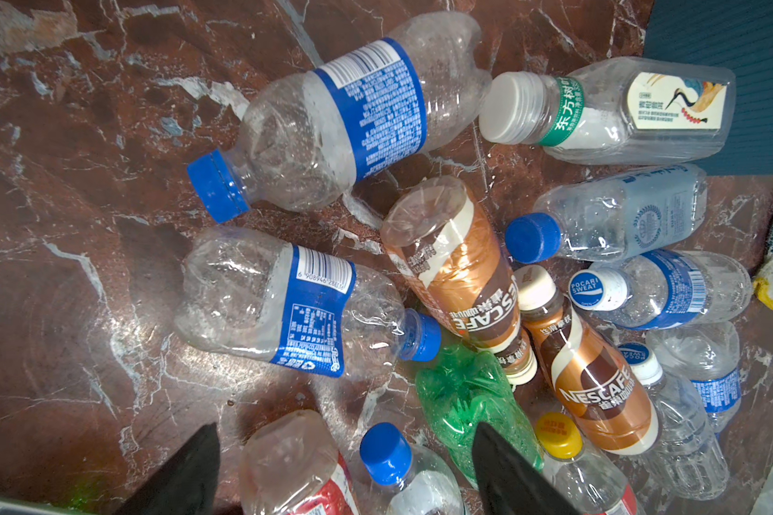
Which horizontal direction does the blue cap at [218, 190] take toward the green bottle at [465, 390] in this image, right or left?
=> right
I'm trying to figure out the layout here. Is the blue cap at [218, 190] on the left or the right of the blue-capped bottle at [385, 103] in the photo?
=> left
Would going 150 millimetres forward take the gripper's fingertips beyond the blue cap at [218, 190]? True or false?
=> true
